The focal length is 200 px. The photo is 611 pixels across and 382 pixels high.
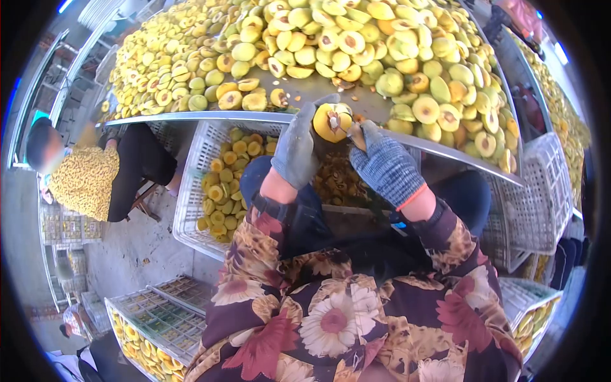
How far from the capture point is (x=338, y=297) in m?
0.222

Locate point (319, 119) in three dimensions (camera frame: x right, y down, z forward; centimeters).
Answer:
(3.1, -11.2, 28.5)

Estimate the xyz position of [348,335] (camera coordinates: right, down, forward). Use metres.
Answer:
(0.054, 0.155, 0.166)

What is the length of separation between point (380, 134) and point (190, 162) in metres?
0.653

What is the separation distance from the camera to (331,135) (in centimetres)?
29.5

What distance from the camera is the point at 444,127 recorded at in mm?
333

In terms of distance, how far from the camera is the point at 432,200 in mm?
233

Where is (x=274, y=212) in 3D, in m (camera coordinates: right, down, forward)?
(-0.037, 0.029, 0.294)

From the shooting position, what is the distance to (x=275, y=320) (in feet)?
0.637

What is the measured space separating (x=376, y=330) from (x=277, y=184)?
23.5 centimetres

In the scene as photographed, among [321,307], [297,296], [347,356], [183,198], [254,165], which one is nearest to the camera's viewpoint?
[347,356]

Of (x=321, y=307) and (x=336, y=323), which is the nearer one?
(x=336, y=323)

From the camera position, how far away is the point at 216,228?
723mm

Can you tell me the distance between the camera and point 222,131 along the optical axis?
77.5 cm

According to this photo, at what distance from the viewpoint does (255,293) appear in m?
0.260

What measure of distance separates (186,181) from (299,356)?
0.681 meters

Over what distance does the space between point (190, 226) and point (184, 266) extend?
1.287 feet

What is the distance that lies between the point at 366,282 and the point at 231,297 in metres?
0.191

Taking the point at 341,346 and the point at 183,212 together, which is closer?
the point at 341,346

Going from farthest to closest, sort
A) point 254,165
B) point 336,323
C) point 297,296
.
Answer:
point 254,165, point 297,296, point 336,323

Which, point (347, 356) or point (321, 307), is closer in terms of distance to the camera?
point (347, 356)

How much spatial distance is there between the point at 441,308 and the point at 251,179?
0.397m

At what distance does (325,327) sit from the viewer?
179 millimetres
